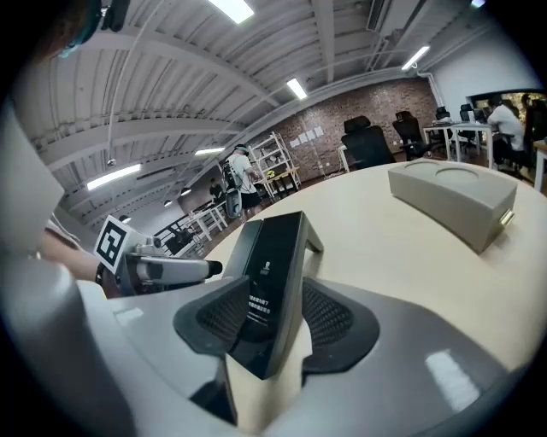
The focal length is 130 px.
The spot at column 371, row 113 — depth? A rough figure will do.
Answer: 271 centimetres
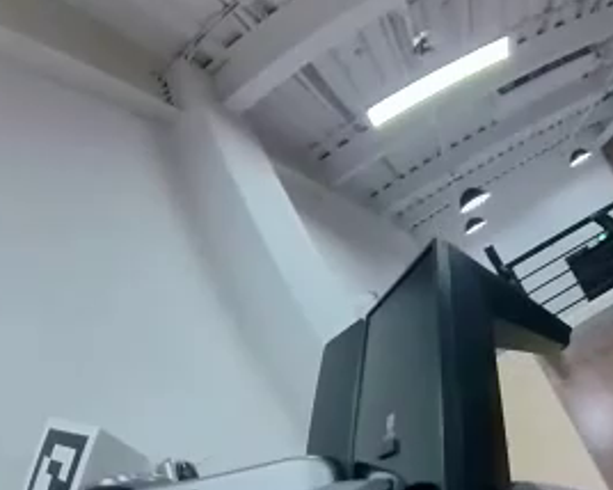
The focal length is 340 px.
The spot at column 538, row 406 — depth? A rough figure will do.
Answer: 46 centimetres
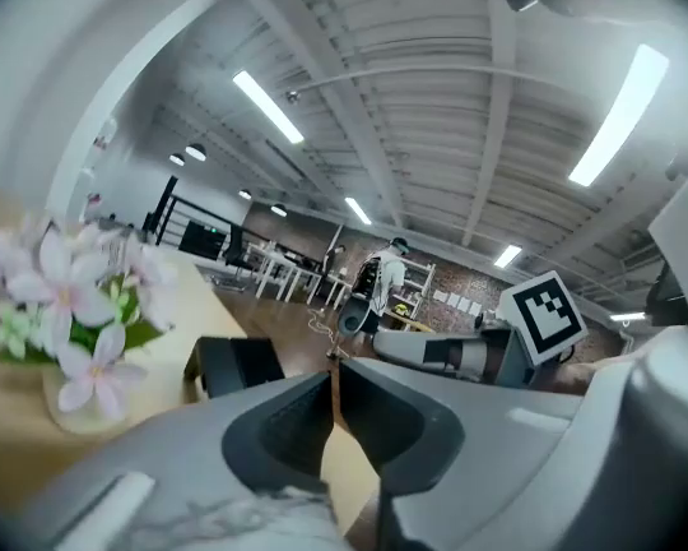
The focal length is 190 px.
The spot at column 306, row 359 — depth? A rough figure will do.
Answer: 195 centimetres
